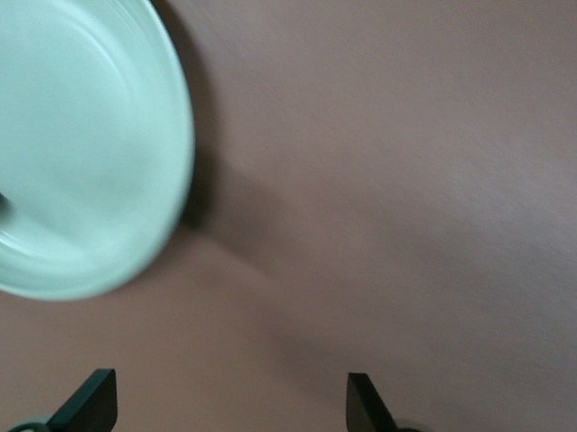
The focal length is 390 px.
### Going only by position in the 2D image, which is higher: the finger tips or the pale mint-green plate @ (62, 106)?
the pale mint-green plate @ (62, 106)

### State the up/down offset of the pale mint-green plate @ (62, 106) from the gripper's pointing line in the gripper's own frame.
up: 13.4 centimetres

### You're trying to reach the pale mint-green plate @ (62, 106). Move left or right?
left

